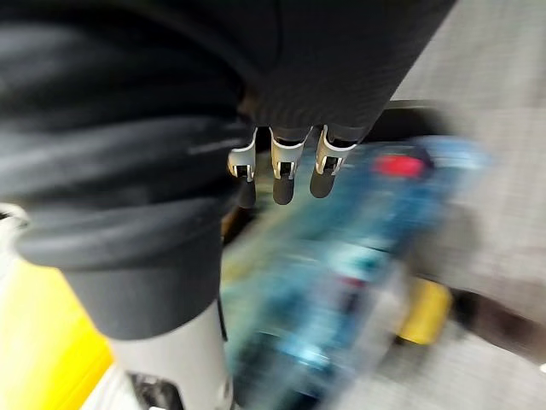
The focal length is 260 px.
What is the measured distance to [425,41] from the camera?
6.0 cm

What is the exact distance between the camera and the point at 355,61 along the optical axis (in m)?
0.059

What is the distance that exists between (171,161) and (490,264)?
2.001ft

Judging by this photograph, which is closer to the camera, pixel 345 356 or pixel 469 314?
pixel 345 356

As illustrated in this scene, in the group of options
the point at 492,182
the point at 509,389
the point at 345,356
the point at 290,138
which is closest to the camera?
the point at 290,138

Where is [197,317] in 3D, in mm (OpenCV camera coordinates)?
(-15, 23, 57)

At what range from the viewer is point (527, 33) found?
552 mm

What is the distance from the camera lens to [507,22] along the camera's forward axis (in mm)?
587

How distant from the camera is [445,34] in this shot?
67.9 cm

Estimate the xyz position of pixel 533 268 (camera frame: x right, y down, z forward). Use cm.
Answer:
(45.6, 9.0, 43.1)

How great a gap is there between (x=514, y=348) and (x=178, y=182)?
600 millimetres

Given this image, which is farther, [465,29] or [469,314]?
[465,29]

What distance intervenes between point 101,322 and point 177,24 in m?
0.055

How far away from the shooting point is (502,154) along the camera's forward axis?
1.692 feet

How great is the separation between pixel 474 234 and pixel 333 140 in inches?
21.24

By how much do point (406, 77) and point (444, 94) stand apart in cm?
12.5

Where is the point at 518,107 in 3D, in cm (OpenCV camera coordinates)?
(52.2, -22.3, 52.3)

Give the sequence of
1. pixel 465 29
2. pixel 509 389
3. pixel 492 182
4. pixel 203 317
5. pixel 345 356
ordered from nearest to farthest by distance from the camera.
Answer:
pixel 203 317 < pixel 345 356 < pixel 509 389 < pixel 492 182 < pixel 465 29

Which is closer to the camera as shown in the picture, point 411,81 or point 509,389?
point 509,389

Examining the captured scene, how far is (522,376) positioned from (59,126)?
2.047 feet

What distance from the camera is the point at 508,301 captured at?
17.21 inches

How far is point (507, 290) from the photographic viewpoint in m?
0.443

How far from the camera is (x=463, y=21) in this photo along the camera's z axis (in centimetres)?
65.7
